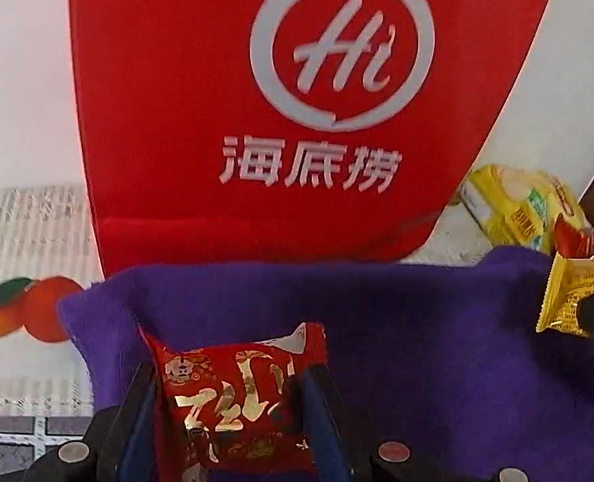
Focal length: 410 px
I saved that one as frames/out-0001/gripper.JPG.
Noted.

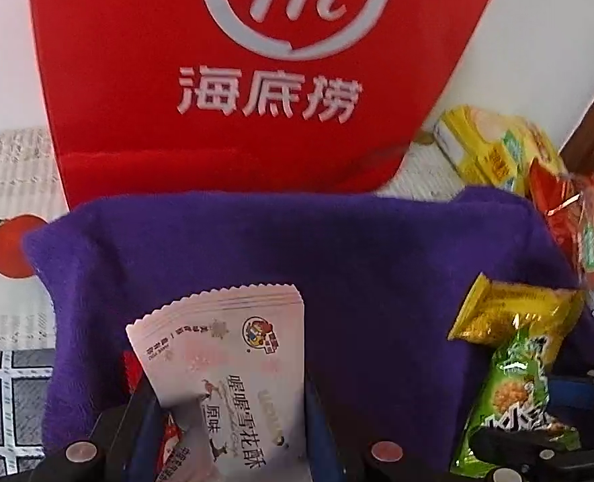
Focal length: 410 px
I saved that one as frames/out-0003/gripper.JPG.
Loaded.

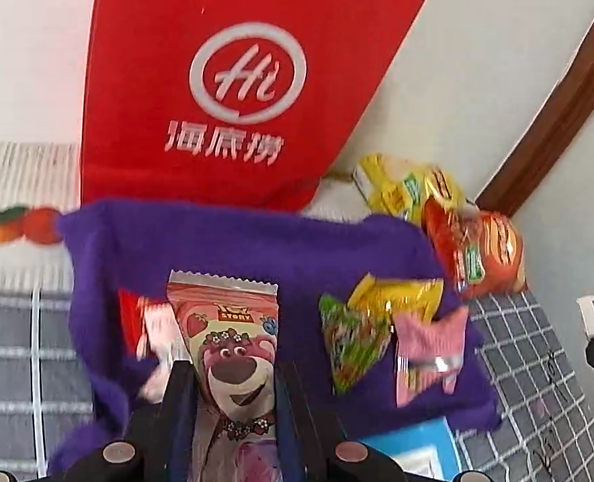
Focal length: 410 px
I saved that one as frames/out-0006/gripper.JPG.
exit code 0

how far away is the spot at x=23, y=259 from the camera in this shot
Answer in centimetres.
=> In camera coordinates, the spot at x=23, y=259 has a depth of 28 centimetres.
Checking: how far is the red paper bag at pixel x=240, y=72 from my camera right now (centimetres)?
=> The distance between the lens and the red paper bag at pixel x=240, y=72 is 27 centimetres.
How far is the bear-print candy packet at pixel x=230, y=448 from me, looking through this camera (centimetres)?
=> The estimated depth of the bear-print candy packet at pixel x=230, y=448 from the camera is 10 centimetres.
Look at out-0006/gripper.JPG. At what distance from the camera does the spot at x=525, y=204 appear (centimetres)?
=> The photo places the spot at x=525, y=204 at a depth of 71 centimetres.
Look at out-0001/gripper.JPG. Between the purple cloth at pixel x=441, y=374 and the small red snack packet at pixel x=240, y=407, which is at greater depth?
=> As for the purple cloth at pixel x=441, y=374 and the small red snack packet at pixel x=240, y=407, the farther away is the purple cloth.
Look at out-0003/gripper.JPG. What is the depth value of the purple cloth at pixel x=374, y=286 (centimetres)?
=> The distance from the camera to the purple cloth at pixel x=374, y=286 comes out to 25 centimetres.
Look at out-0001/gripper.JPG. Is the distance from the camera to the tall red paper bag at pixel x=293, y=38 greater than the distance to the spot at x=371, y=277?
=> no
